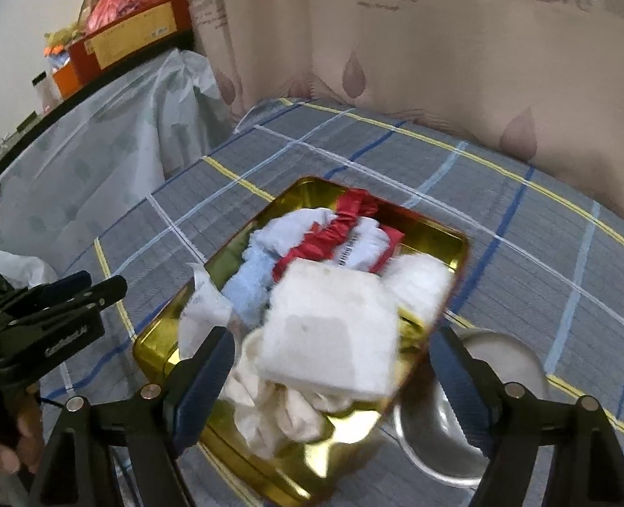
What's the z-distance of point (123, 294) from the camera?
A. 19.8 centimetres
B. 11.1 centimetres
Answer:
A
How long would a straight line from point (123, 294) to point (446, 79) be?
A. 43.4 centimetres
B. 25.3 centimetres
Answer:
A
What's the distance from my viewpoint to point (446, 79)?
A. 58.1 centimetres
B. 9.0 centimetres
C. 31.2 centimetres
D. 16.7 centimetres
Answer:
C
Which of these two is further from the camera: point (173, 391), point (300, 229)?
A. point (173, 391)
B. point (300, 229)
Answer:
B
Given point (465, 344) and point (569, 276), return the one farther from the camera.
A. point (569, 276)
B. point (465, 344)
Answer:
A
